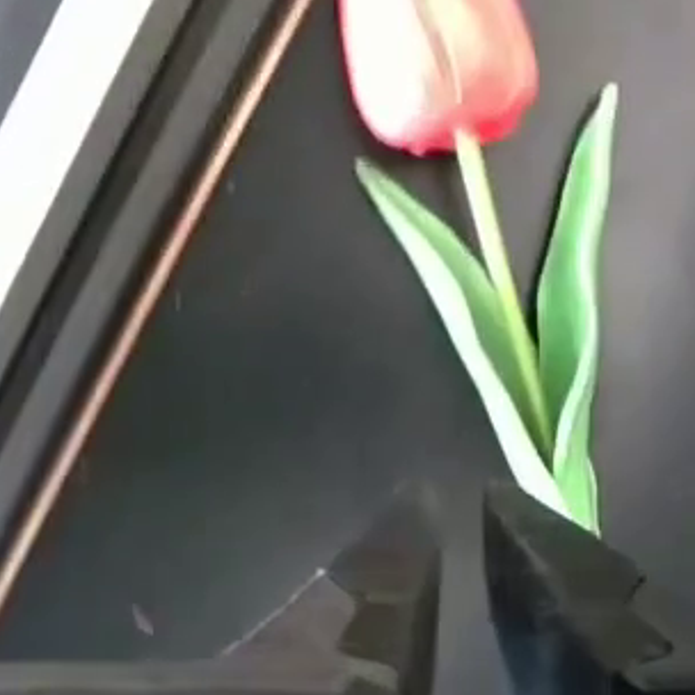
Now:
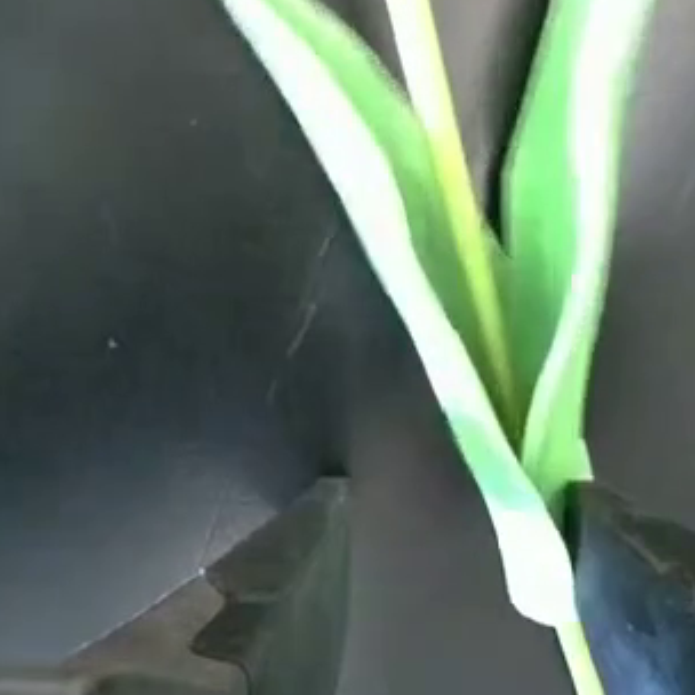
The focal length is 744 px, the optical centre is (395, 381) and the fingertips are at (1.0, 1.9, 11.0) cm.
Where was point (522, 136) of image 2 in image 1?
[545, 277]
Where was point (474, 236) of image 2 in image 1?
[521, 336]
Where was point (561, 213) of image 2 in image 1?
[570, 320]
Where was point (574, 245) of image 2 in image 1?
[580, 339]
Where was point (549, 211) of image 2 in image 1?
[564, 320]
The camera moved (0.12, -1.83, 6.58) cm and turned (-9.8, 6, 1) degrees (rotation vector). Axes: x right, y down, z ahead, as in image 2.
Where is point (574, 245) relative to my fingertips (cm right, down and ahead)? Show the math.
Match in image 1: (580, 339)
Lens distortion: small
Corrected for the turn = (580, 339) rotated by (9.8, -6, -1) degrees = (501, 208)
Disparity in x = 501 − 574 = -73 px
Pixels from centre = 501 − 395 = 106 px
Depth = (focal length × move right − pixels from centre × move ahead) ÷ disparity = (744 × 0.12 − 106 × 6.58) ÷ (-73) = (89.28 − 697.48) ÷ (-73) = -608.2 ÷ (-73) = 8.3 cm
Right of the camera = (x − centre x) × depth ÷ focal length = (574 − 395) × 8.3 ÷ 744 = 2.0 cm
Down from the camera = (y − centre y) × depth ÷ focal length = (245 − 381) × 8.3 ÷ 744 = -1.5 cm
Offset = (right, down, depth) − fingertips = (2.0, -1.5, 8.3) − (1.0, 1.9, 11.0) = (1.0, -3.4, -2.7) cm
Between the fingers? no
